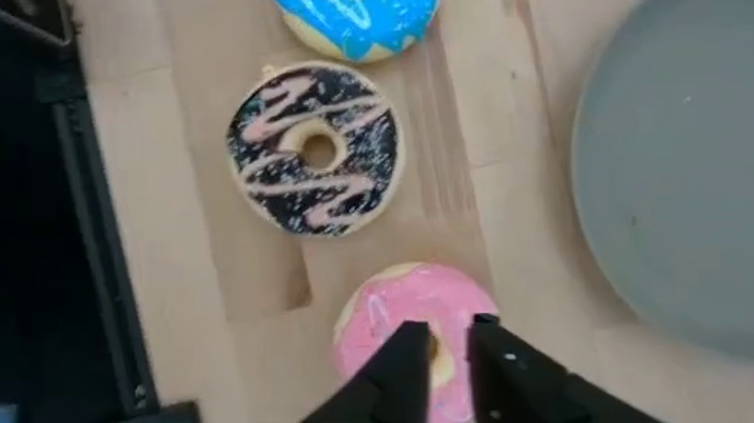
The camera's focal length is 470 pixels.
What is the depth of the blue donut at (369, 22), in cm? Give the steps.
True size ~ 6.3 cm
Edge pixels: (291, 27), (425, 27)
Size in the image = 425 - 291 = 134 px
Depth = focal length * true size / size in the image = 470 * 6.3 / 134 = 22.1 cm
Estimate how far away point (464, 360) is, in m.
0.220
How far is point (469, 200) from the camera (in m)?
0.240
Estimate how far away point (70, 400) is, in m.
0.250
